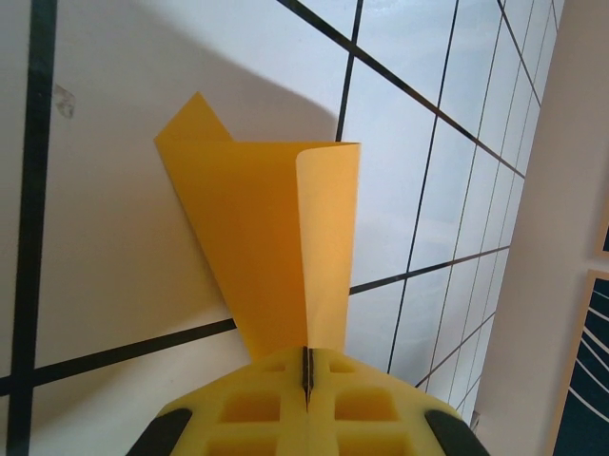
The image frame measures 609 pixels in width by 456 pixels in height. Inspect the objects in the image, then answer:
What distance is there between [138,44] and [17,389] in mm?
75

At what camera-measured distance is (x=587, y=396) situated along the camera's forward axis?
559 millimetres

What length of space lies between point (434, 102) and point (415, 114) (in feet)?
0.086

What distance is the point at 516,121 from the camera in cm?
41.1

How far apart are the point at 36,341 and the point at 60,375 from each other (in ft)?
0.034

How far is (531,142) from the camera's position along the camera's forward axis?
523mm

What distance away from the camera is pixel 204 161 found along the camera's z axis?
0.088m

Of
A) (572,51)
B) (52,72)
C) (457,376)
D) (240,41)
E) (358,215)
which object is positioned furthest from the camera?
(572,51)

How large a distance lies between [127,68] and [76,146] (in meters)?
0.020

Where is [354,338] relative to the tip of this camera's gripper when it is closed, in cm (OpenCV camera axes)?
(2.5, 2.1, 9.8)

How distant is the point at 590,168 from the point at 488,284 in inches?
10.18

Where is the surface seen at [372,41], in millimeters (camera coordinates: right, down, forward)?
(28, -77, 151)

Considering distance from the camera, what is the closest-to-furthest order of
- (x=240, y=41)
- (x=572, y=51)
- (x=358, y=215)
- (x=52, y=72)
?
(x=52, y=72) → (x=240, y=41) → (x=358, y=215) → (x=572, y=51)

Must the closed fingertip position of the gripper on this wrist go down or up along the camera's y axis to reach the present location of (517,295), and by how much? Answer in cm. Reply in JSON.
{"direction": "down", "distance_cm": 7.2}

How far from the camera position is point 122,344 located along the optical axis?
0.298ft

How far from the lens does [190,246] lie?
0.332 ft

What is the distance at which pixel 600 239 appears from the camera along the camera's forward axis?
542 millimetres

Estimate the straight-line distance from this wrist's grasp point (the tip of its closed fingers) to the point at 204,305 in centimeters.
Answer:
3.6

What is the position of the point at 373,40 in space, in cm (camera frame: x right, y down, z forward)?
(2.9, -7.7, 15.2)

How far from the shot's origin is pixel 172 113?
0.293 feet

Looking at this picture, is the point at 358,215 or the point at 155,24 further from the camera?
the point at 358,215

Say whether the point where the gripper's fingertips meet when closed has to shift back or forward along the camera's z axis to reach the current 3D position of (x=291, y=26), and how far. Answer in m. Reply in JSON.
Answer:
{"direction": "forward", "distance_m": 0.020}

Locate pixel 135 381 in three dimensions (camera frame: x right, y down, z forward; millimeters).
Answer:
(-43, 39, 96)

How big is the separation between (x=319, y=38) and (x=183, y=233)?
0.262 feet

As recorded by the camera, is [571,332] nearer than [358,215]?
No

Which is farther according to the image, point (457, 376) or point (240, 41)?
point (457, 376)

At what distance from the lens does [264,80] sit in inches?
4.32
